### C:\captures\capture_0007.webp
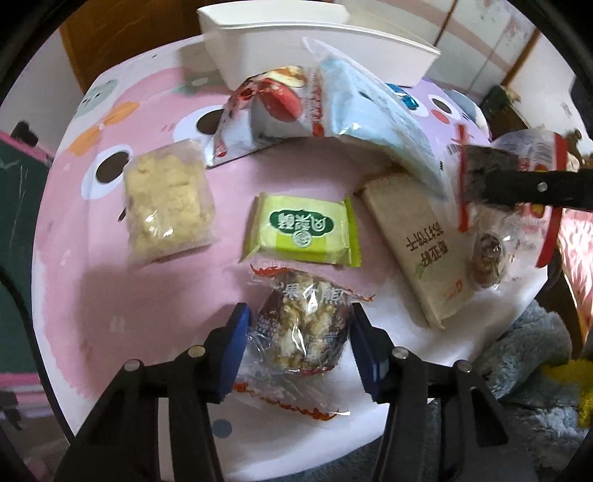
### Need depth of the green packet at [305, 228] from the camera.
133 mm

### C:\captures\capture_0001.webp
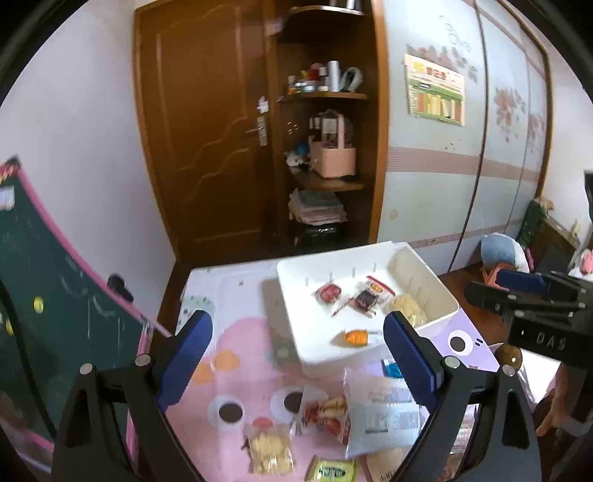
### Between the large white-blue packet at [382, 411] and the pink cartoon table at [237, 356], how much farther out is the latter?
156 mm

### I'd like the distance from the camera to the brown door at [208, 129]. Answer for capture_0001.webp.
1210 mm

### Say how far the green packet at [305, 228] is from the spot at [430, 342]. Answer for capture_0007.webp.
121 mm

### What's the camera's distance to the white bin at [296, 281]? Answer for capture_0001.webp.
521 mm

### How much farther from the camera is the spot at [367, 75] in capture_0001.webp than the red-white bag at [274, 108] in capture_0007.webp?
576 mm

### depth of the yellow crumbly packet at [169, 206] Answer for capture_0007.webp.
113 mm

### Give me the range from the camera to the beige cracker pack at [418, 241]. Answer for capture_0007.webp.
144 mm

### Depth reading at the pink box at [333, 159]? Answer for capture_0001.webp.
996 mm

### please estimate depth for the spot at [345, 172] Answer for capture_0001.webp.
1043 mm

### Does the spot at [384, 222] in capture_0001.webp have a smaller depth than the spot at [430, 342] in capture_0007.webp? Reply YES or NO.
NO

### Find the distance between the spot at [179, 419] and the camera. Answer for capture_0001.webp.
277 mm

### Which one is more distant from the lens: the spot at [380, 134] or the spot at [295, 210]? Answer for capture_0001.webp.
The spot at [295, 210]

